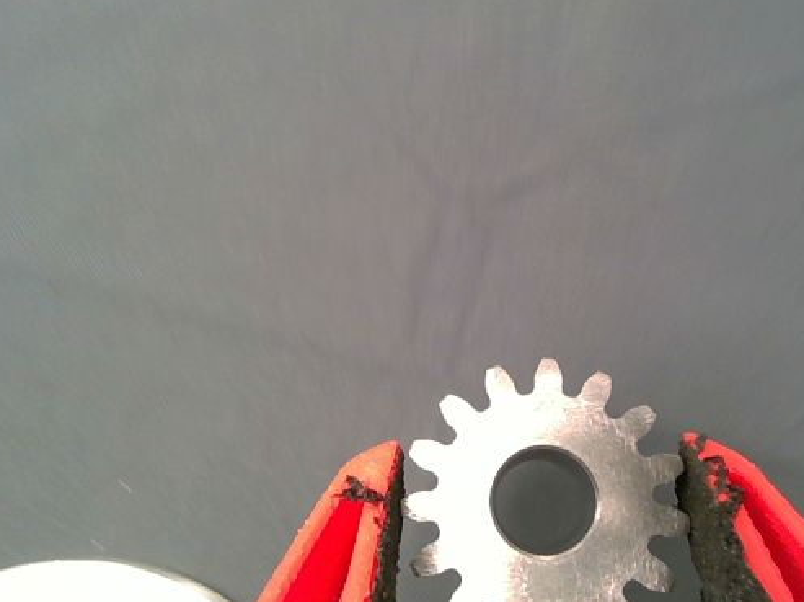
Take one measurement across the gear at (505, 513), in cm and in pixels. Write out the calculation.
Actual span ≈ 3.2 cm
Edge pixels: (422, 521), (653, 499)
Span in the image = √((653 − 422)² + (521 − 499)²) = 232 px
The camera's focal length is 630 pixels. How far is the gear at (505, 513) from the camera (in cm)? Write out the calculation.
Distance = focal length × actual span ÷ span in the image = 630 × 3.2 ÷ 232 = 8.7 cm
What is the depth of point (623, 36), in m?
0.193
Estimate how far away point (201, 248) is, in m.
0.182
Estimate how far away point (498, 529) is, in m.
0.087
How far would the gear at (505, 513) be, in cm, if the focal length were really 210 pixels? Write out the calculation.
Distance = focal length × actual span ÷ span in the image = 210 × 3.2 ÷ 232 = 2.9 cm
